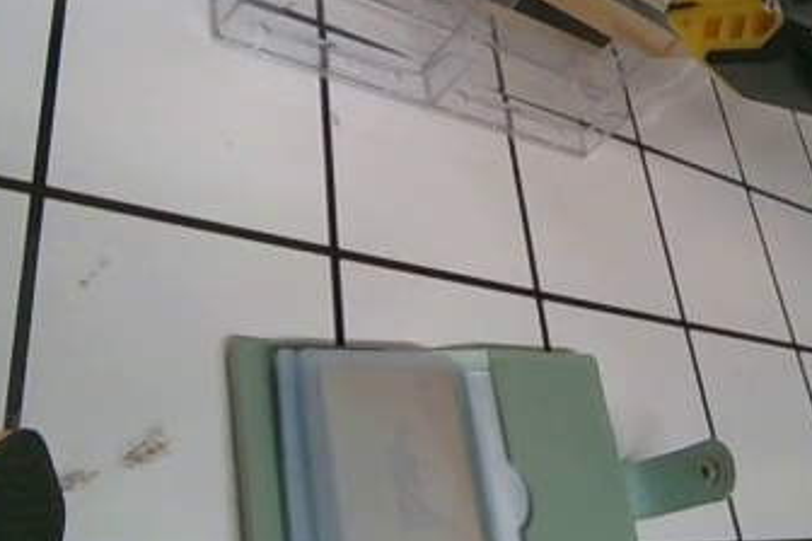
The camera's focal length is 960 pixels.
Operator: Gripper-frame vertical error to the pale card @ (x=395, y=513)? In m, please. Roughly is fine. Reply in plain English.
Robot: You need 0.16 m down.
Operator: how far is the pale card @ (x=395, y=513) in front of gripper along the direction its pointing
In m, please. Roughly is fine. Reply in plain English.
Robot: That'd be 0.14 m.
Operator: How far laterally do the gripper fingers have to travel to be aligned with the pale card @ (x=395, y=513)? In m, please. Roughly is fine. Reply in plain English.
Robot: 0.04 m to the left, more or less.
